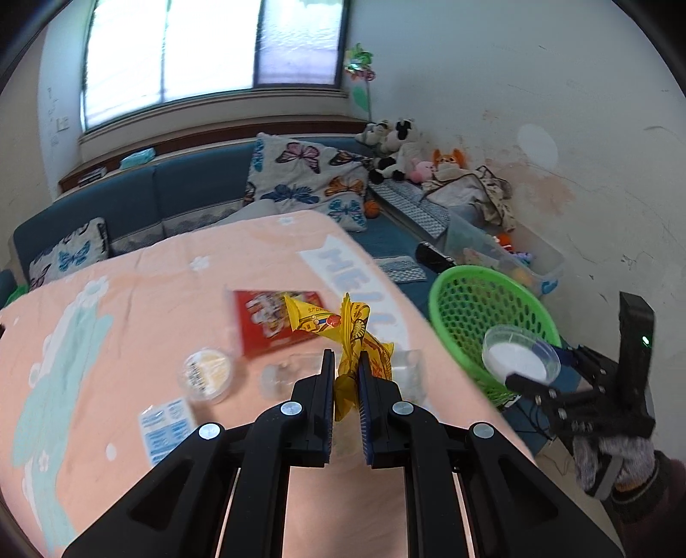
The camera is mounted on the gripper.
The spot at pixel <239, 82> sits 132.7 cm from the camera.
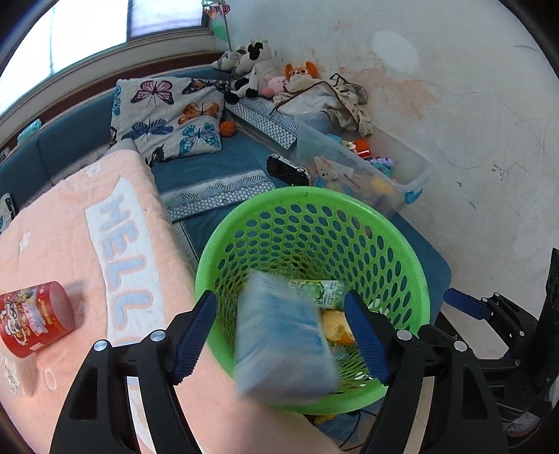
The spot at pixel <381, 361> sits 6.5 cm from the camera.
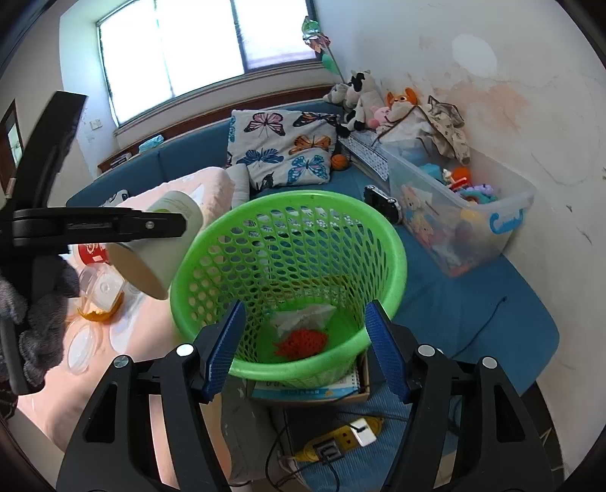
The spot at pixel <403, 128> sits 76.6 cm from the camera.
